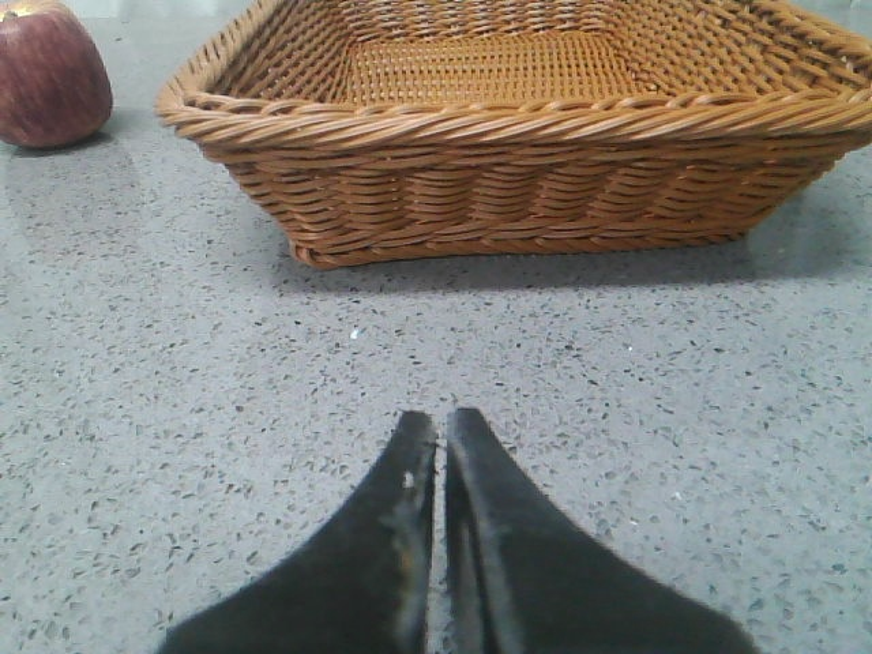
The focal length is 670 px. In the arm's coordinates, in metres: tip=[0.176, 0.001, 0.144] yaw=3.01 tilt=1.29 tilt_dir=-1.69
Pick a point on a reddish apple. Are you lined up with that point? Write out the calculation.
Reddish apple: pixel (52, 75)
Going straight down, the gripper lands at: (432, 612)
Gap right in the image ≈ -0.184 m
Gap up in the image ≈ 0.251 m
Image right, in the arm's axes = (cos(yaw), sin(yaw)) = (cos(3.01), sin(3.01)) = (-0.991, 0.131)
Image up, in the arm's axes = (-sin(yaw), cos(yaw)) = (-0.131, -0.991)
Move = gap right · image right + gap up · image up = -0.184 · (-0.991, 0.131) + 0.251 · (-0.131, -0.991) = (0.149, -0.273) m
Goal = tip + move = (0.176, 0.001) + (0.149, -0.273) = (0.325, -0.272) m
Distance to move = √(0.149² + (-0.273)²) = 0.311 m
Lined up (within 0.02 m)? 0.311 ≥ 0.02, so no
